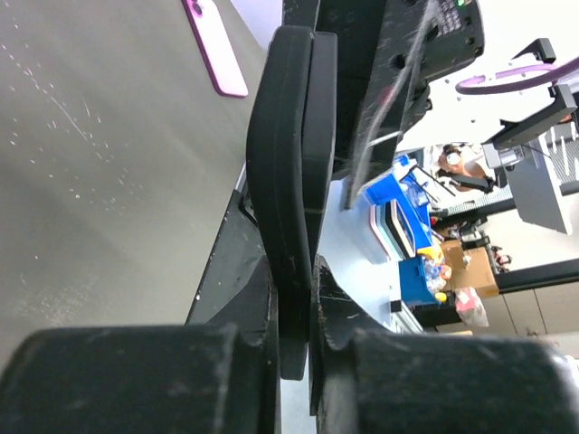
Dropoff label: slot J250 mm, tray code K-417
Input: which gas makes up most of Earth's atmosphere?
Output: nitrogen
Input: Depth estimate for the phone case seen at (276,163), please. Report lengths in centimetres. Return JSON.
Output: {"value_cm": 8.0}
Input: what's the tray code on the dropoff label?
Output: K-417
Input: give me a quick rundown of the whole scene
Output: Black gripper fingers reach over a scuffed grey surface, with a slim rounded item lying near the top. On the right there's a cluttered work area with blue bins and assorted items. The view is tilted and looks like an indoor workspace.
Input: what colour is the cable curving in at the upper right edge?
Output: The cable is purple.
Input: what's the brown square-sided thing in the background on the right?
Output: a cardboard box
